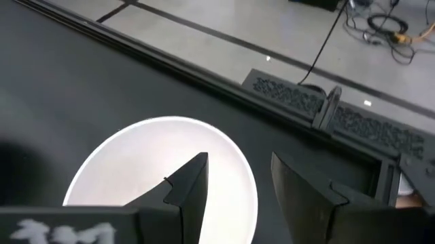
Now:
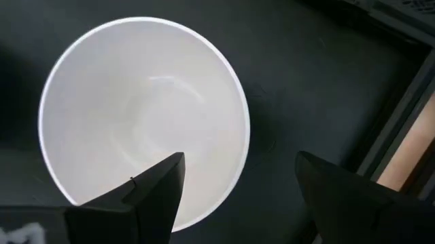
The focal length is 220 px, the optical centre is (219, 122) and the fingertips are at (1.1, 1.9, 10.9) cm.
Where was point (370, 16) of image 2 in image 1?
[332, 138]
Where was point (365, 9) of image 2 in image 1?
[328, 134]
